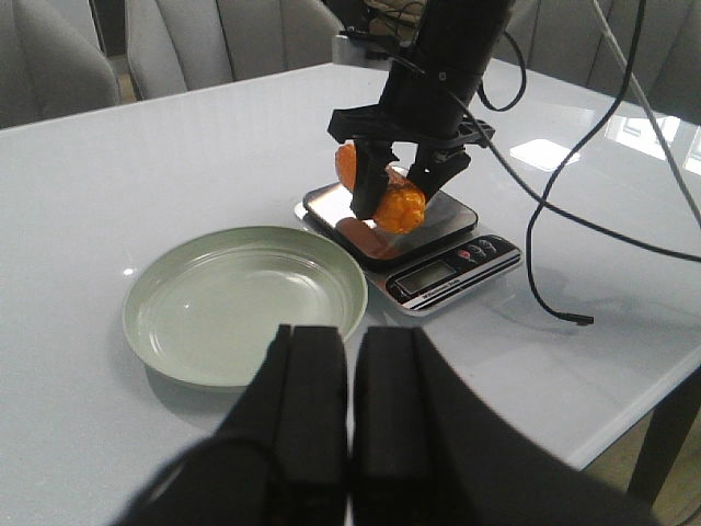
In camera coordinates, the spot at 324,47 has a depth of 1.213 m.
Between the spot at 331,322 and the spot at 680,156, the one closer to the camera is the spot at 331,322.
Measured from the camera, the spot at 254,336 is 0.431 m away.
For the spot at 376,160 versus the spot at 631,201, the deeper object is the spot at 631,201.
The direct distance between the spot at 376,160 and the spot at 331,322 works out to 0.137 m.
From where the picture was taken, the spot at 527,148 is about 0.742 m away.
